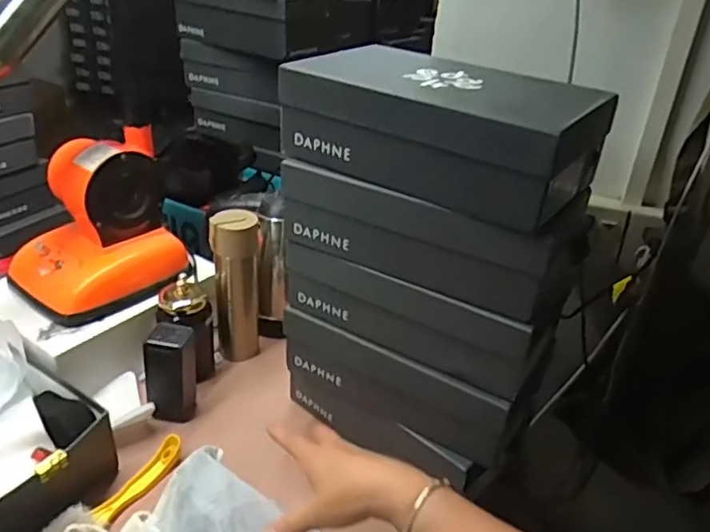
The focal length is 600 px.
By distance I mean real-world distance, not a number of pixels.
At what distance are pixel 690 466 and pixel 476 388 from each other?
0.347m

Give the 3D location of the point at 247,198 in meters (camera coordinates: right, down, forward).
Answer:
(-0.170, -0.107, 0.954)

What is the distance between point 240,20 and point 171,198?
0.359 m

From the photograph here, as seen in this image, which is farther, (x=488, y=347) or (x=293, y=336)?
(x=293, y=336)

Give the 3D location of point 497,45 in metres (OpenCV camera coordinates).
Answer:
(0.178, -0.274, 0.752)

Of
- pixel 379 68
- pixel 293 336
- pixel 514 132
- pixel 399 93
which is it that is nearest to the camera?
pixel 514 132

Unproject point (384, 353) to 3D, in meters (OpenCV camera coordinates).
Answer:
(0.035, 0.101, 0.700)

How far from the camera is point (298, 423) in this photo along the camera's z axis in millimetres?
870

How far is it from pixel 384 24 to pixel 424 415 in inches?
37.72

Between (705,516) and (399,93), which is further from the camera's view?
(705,516)

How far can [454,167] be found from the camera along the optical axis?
1.800 feet

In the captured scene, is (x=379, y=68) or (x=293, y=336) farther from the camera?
(x=293, y=336)

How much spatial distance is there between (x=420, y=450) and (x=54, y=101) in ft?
5.017

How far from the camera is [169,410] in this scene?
809 millimetres

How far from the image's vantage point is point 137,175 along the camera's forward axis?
851mm

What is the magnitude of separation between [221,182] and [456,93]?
680 mm

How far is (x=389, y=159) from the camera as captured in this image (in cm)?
59.0

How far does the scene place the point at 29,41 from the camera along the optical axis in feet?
2.291

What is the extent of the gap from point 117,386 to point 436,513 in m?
0.578

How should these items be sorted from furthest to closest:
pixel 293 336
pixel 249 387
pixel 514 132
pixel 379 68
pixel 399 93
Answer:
pixel 249 387
pixel 293 336
pixel 379 68
pixel 399 93
pixel 514 132

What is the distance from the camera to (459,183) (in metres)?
0.552

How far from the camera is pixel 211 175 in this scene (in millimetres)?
1146

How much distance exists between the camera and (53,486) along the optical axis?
637 mm
